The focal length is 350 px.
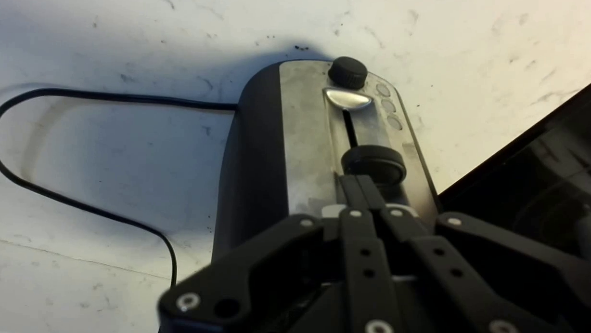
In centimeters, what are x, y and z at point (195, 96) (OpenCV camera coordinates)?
(-9.1, -6.4, 32.2)

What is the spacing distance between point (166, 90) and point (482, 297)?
301 mm

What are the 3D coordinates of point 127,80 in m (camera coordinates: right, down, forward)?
(-0.146, -0.075, 0.308)

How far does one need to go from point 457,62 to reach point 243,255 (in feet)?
0.927

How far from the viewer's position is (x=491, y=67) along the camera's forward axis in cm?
31.3

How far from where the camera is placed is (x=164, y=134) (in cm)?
35.1

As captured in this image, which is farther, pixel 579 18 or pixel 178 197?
pixel 178 197

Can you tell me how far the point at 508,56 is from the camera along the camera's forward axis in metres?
0.306

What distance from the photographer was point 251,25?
0.913 feet

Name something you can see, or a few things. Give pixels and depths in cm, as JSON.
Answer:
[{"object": "round knob", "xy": [349, 72], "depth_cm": 25.3}]

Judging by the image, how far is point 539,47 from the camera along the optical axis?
0.989ft

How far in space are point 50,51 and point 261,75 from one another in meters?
0.173

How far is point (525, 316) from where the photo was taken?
0.073 m

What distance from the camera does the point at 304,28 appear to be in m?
0.282

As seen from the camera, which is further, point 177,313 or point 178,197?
point 178,197

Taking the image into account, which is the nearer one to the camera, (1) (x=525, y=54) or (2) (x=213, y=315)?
(2) (x=213, y=315)

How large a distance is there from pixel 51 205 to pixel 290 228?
1.360ft

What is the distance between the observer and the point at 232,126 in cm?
32.1
